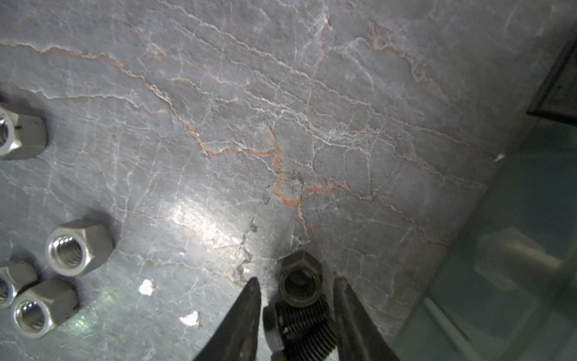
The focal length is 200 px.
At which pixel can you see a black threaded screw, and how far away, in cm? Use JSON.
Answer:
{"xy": [299, 324], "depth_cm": 9.8}

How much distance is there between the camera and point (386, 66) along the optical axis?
9.6cm

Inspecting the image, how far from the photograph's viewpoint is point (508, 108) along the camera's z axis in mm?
94

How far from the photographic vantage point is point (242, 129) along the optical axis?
0.334 ft

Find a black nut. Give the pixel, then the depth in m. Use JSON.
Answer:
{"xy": [300, 278], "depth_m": 0.101}

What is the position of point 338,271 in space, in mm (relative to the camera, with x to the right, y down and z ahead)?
(24, 46, 105)

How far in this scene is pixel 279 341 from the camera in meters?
0.10

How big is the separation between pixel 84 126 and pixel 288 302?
135 millimetres

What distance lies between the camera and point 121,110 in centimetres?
10.5

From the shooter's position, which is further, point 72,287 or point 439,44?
point 72,287

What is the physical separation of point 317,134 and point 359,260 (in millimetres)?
63

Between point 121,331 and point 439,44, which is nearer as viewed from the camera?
point 439,44

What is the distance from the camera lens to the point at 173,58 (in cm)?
10.1

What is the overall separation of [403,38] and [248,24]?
7.3 centimetres

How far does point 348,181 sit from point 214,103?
7.6 centimetres

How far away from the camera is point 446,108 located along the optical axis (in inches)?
3.77

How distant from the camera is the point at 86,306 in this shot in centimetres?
11.5

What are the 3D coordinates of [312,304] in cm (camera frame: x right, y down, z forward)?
(1.0, 5.9, 9.9)
